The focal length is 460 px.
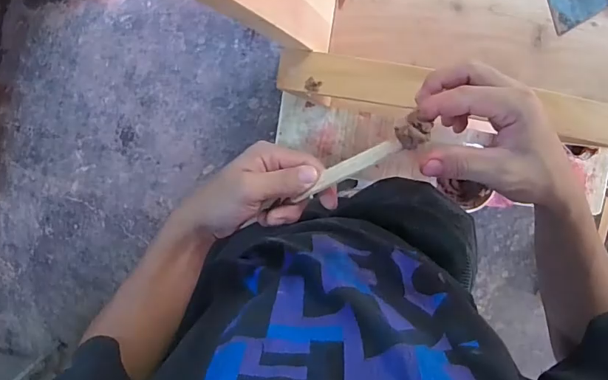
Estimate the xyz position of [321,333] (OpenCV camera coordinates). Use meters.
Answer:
(0.013, 0.111, 0.340)

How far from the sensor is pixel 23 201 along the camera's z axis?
1.766 m

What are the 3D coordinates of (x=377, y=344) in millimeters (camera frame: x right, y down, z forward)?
(52, 112, 311)

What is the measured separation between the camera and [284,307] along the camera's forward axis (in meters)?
0.375

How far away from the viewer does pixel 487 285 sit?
60.18 inches

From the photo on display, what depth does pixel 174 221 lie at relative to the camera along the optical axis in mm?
374

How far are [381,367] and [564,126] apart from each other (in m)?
0.277

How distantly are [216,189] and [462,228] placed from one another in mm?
297

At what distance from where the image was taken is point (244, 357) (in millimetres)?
312

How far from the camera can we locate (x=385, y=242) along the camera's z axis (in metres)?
0.472

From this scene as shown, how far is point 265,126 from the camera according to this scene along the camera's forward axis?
4.969ft

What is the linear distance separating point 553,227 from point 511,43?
0.220 metres

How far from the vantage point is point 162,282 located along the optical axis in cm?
39.5

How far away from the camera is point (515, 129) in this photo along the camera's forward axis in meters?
0.287

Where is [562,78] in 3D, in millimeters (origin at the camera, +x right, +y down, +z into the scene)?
(286, -117, 430)
